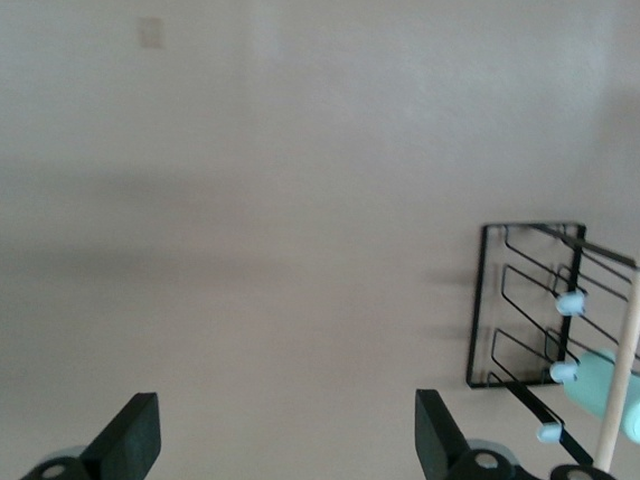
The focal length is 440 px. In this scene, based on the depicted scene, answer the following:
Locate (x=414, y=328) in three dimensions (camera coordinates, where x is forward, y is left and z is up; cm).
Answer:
(56.3, -12.2, -11.4)

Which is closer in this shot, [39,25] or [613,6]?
[39,25]

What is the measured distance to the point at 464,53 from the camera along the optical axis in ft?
1.57

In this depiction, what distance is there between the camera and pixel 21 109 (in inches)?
17.72

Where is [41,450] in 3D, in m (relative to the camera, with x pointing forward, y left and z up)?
(0.557, 0.360, -0.273)

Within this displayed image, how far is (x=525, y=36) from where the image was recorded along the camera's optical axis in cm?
48.0

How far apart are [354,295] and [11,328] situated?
1.356 ft

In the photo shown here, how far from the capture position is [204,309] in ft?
1.73

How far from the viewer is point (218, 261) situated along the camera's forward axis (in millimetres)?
514

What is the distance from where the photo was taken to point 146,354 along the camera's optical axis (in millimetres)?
536

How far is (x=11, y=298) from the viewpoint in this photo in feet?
1.65

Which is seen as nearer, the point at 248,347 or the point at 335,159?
the point at 335,159

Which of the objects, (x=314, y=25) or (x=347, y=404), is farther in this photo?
(x=347, y=404)

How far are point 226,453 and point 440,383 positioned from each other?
0.999 ft

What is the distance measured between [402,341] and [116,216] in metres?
0.38

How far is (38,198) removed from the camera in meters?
0.48

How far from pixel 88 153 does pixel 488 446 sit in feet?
2.13

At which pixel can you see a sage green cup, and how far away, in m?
[630, 404], 0.417 m
